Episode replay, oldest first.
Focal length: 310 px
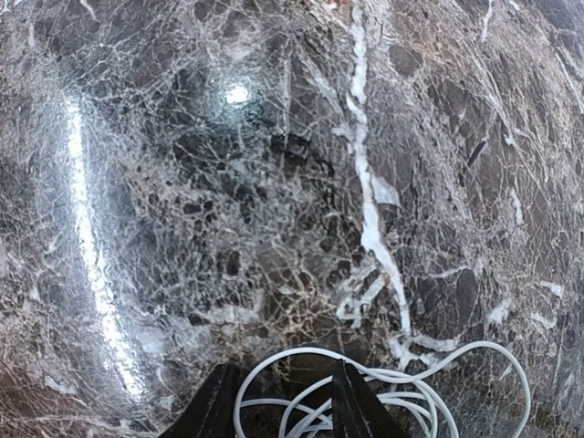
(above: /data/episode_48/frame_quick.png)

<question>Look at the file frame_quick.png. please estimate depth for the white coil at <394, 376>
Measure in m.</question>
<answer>The depth is 0.101 m.</answer>
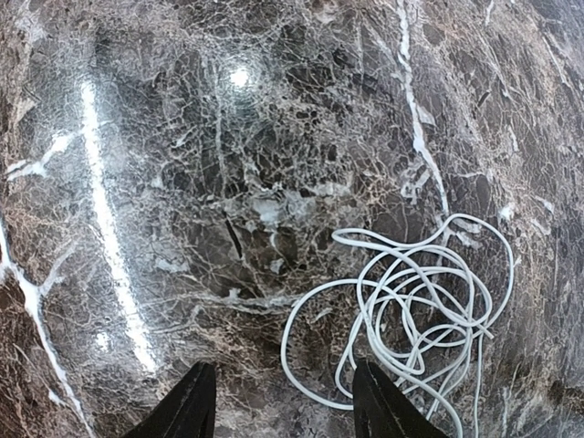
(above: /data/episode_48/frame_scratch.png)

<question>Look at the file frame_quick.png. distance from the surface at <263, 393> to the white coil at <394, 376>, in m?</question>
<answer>~0.048 m</answer>
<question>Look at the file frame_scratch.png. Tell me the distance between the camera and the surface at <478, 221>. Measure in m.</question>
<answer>It's about 0.148 m away.</answer>
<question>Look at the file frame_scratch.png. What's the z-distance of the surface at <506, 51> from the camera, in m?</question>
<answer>Maybe 0.158 m.</answer>
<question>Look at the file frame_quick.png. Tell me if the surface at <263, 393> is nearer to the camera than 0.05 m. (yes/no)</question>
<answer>no</answer>
